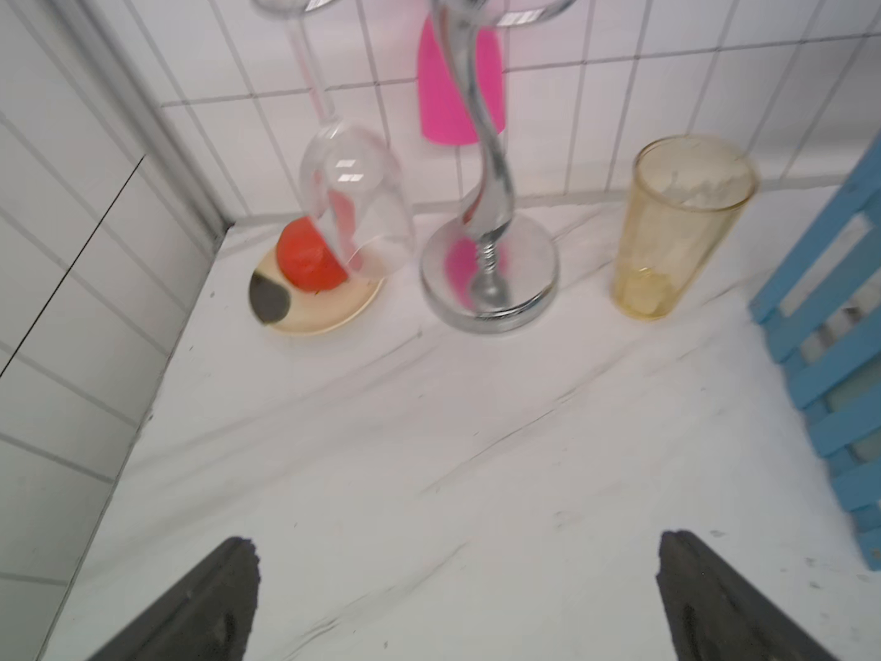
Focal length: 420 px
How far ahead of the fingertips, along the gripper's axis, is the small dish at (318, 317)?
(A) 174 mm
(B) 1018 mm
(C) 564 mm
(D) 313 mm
D

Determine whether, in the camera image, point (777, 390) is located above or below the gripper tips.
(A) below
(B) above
B

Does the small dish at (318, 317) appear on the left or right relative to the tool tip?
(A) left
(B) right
A

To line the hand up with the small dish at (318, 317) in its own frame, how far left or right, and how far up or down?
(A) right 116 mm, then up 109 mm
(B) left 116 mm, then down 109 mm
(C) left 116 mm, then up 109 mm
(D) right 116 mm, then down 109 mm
B

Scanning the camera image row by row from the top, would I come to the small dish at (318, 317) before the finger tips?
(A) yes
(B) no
A

